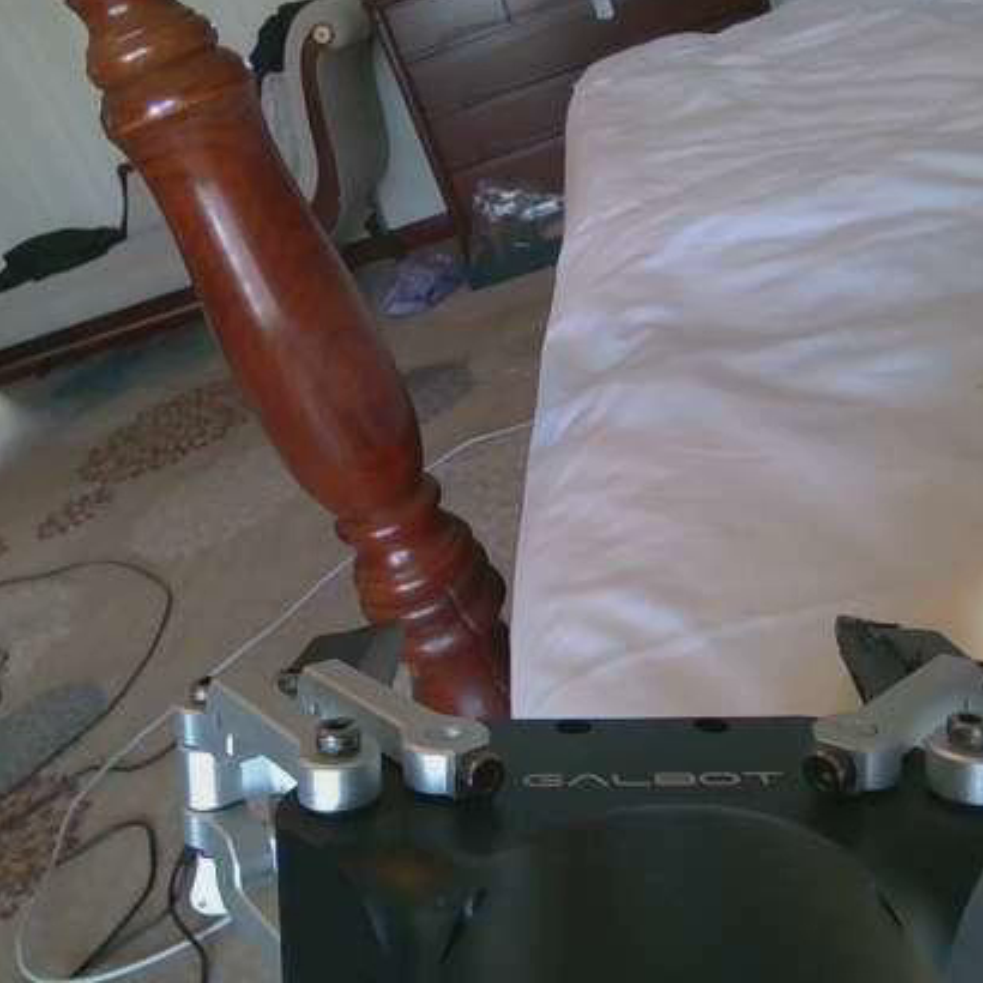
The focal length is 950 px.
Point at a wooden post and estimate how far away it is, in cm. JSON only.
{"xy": [257, 288], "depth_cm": 55.6}
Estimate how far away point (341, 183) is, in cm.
284.6
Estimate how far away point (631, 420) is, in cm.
42.9
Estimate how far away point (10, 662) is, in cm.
179.2
